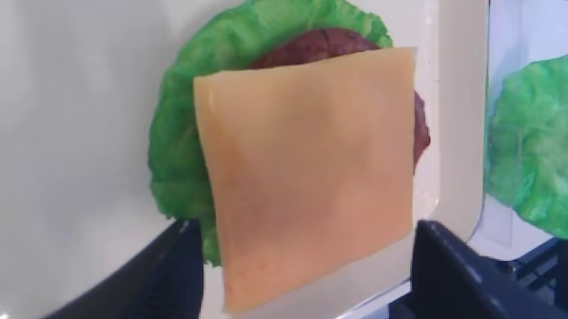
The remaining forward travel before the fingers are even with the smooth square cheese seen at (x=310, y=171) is 40mm.
